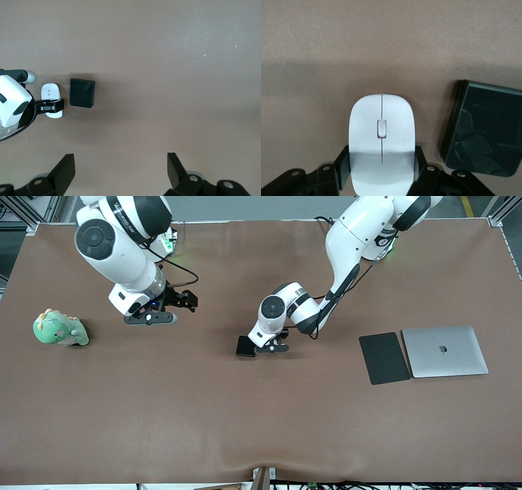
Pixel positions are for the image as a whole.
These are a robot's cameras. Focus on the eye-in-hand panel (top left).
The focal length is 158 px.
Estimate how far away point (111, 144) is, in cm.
51.9
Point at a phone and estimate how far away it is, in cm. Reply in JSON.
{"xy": [82, 92], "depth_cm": 46.7}
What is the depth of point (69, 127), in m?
0.518
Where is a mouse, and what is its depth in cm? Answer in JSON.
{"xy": [52, 90], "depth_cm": 47.8}
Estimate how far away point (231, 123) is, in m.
0.467
